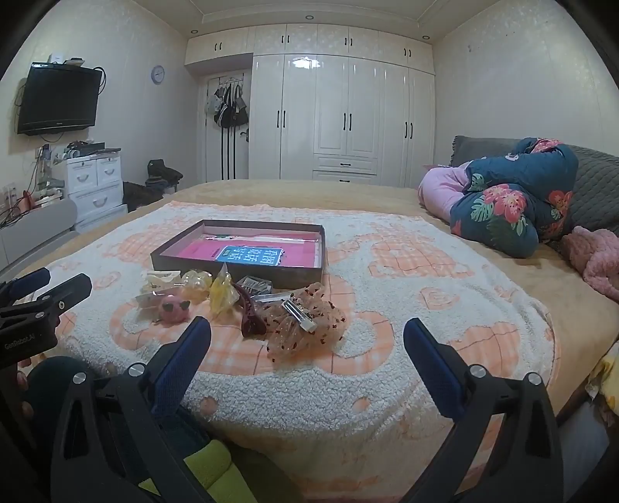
Of the spot at [494, 152] and the spot at [448, 254], nearest the camera position is the spot at [448, 254].
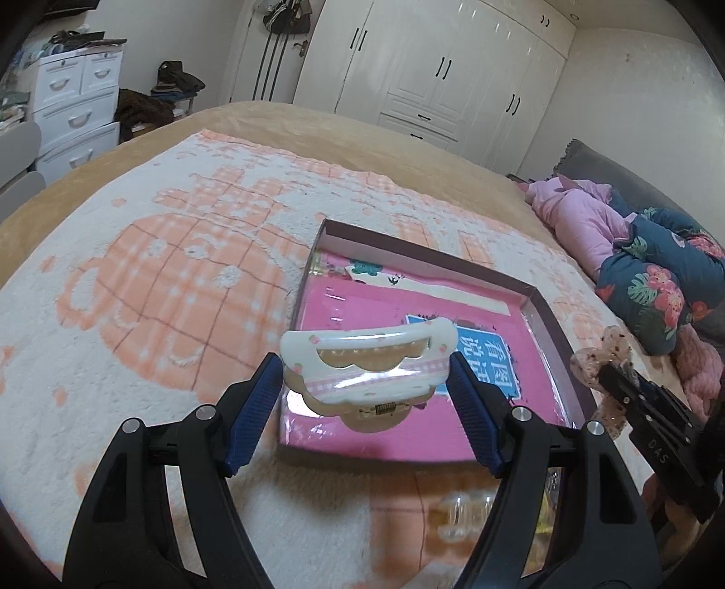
Of the spot at [373, 498] and the spot at [374, 103], nearest the camera position is the spot at [373, 498].
